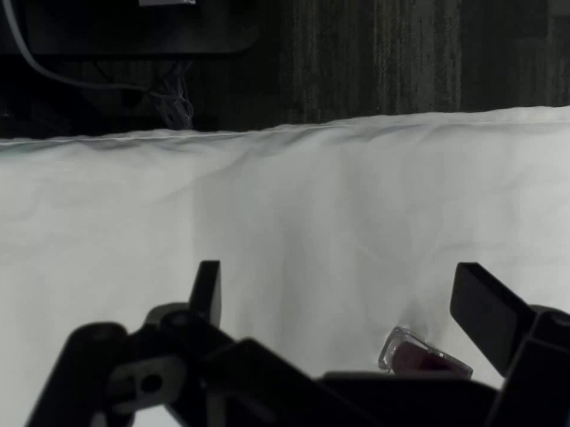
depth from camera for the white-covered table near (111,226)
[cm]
Approximately 23.8 centimetres
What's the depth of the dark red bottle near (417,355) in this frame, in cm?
Approximately 23.7 centimetres
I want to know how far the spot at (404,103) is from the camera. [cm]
Approximately 121.7 centimetres
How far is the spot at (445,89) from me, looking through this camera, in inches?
Approximately 48.5 inches
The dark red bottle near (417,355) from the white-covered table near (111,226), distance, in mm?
Approximately 181 millimetres
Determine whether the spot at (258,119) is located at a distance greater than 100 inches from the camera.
No
